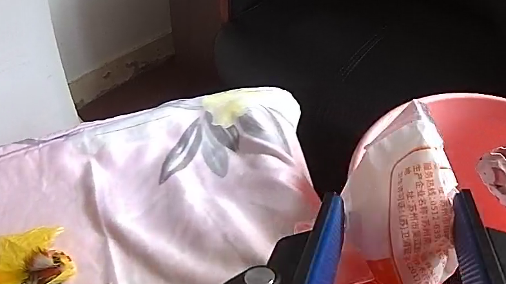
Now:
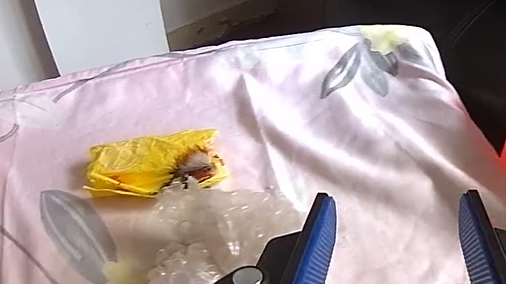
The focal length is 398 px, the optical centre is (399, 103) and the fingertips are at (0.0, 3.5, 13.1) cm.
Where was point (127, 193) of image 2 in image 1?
out of view
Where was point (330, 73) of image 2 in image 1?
[171, 153]
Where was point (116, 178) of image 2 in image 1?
out of view
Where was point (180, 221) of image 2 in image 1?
out of view
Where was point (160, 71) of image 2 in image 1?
[19, 159]
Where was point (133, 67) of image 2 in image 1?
out of view
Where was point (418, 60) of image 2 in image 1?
[259, 133]
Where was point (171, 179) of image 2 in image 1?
[27, 277]
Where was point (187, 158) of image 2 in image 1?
[32, 260]
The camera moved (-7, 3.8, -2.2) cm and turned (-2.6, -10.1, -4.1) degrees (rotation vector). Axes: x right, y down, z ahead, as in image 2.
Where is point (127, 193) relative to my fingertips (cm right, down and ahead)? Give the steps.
Same point in image 1: out of view, so can't triangulate
Depth by eye ~ 18.6 cm
Right of the camera ~ -15.7 cm
Down from the camera ~ 5.2 cm
From the fingertips = (right, down, depth) - fingertips = (-15.7, 5.2, 18.6) - (0.0, 3.5, 13.1) = (-15.7, 1.7, 5.5) cm
Would the fingertips close on that exact spot? no
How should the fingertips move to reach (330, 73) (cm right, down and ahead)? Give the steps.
Same point in image 1: (171, 153)
Lens distortion: too large to triangulate
Depth by eye ~ 31.0 cm
Right of the camera = (x - centre x) * depth / focal length = (330 - 399) * 31.0 / 398 = -5.4 cm
Down from the camera = (y - centre y) * depth / focal length = (73 - 103) * 31.0 / 398 = -2.3 cm
From the fingertips = (right, down, depth) - fingertips = (-5.4, -2.3, 31.0) - (0.0, 3.5, 13.1) = (-5.4, -5.8, 17.9) cm
Would the fingertips close on that exact spot? no
